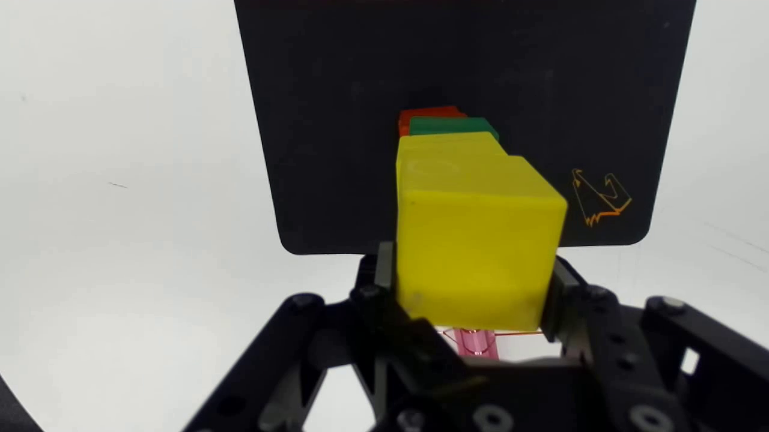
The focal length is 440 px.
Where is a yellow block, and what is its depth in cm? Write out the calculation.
Location: (482, 209)
Opposite edges: (397, 233), (557, 243)
Span in pixels = √((557 − 397)² + (243 − 233)²) = 160 px
Real span ≈ 5.1 cm
Depth = focal length × real span / span in pixels = 440 × 5.1 / 160 = 14.0 cm
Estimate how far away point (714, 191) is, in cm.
41.2
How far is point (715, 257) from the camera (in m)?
0.440
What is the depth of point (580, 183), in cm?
41.6
